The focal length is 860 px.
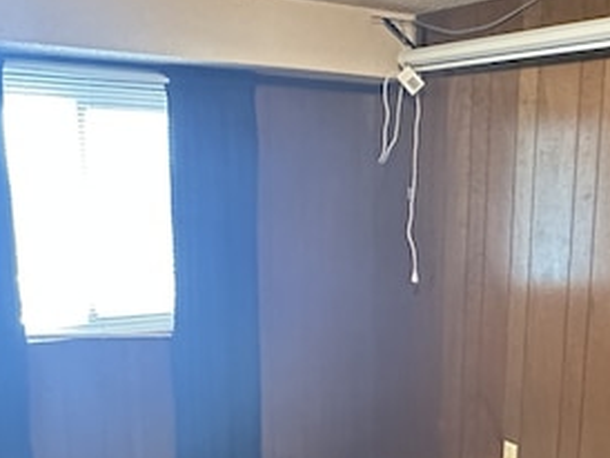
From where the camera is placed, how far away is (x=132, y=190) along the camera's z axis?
11.9 ft

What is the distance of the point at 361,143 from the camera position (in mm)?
4087

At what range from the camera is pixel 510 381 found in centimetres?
341

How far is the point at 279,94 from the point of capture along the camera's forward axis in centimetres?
390

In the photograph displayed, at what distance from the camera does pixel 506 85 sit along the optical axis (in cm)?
341

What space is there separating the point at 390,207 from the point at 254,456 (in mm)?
1315

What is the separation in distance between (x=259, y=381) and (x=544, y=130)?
1.65 m

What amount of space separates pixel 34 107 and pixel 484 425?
2.20 meters

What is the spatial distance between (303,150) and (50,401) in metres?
1.54

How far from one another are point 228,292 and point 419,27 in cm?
142

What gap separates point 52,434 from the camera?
3.46 meters

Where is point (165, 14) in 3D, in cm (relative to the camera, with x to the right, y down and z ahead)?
(-49, -76, 329)

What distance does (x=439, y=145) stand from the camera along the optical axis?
374cm

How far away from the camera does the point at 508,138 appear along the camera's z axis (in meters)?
3.39

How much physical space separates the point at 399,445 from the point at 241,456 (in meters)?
0.79

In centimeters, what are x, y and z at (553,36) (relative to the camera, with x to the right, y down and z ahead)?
(87, -67, 305)

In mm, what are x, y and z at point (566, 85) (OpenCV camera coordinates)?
(964, -521, 3164)

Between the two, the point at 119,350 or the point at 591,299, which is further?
the point at 119,350

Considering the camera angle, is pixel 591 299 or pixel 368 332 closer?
pixel 591 299

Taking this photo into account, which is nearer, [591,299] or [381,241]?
[591,299]

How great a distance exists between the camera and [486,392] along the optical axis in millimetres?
3532
